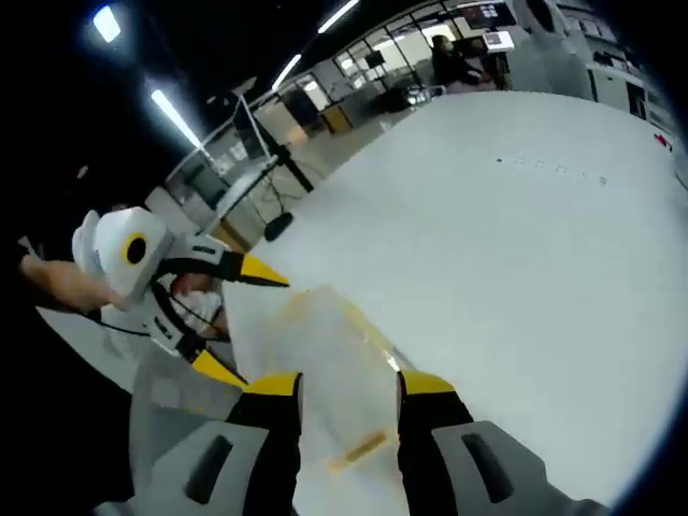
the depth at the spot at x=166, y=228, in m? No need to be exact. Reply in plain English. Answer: Somewhere near 0.15 m.
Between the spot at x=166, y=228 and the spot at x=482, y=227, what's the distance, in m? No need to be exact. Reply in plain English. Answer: It comes to 0.36 m.
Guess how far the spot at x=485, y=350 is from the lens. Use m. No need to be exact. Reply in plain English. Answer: Looks like 0.17 m.
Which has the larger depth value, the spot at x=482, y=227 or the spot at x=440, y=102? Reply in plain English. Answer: The spot at x=440, y=102 is further away.
